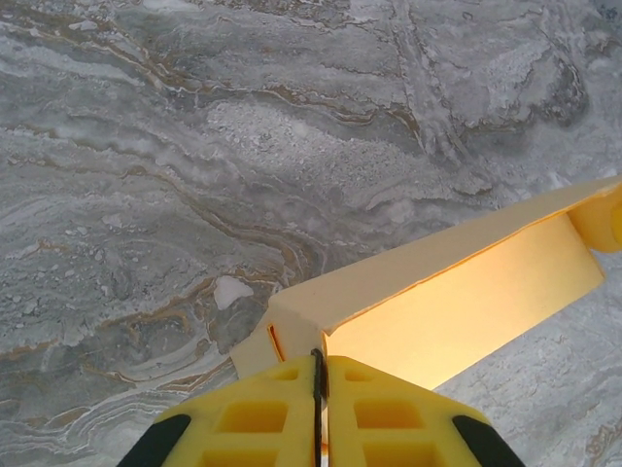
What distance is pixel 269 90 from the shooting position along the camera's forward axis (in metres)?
0.279

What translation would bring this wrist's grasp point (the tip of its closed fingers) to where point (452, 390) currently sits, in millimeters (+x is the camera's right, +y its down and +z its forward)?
(84, 62, 143)

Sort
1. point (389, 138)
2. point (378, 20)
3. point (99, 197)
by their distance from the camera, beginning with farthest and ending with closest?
1. point (378, 20)
2. point (389, 138)
3. point (99, 197)

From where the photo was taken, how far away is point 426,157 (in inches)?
11.90

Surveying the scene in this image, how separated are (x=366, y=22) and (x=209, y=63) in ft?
0.514

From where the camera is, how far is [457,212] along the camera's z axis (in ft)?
0.956

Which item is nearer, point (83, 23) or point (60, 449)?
point (60, 449)

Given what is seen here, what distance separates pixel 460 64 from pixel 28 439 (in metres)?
0.413

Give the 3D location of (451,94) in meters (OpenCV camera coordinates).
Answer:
(0.122, -0.125, 0.340)

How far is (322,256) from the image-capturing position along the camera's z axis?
0.243 m

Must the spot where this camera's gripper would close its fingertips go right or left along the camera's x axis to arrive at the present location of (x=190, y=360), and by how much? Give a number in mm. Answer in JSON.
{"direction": "left", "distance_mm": 66}

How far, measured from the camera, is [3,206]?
198 millimetres

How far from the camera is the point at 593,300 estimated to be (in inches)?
11.86

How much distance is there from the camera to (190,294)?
0.210 metres

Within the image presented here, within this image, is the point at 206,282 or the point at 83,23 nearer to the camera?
the point at 206,282

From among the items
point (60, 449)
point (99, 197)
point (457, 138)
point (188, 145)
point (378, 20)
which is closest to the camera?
point (60, 449)

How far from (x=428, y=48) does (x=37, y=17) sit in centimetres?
30.8

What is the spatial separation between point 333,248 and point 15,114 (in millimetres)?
203

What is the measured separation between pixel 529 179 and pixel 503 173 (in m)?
0.027

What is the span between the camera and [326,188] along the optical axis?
10.36 inches

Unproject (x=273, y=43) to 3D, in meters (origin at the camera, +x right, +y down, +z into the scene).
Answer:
(-0.033, -0.150, 0.298)

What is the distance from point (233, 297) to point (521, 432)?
0.658ft

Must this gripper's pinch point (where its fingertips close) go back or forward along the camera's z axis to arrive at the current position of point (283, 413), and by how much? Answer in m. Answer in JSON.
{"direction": "back", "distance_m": 0.023}

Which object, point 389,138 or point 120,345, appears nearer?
point 120,345

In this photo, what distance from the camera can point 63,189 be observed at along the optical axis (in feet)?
0.689

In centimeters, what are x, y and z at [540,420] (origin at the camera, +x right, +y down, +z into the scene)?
(14.8, 12.2, 24.7)

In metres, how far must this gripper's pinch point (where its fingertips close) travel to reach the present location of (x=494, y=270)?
0.092
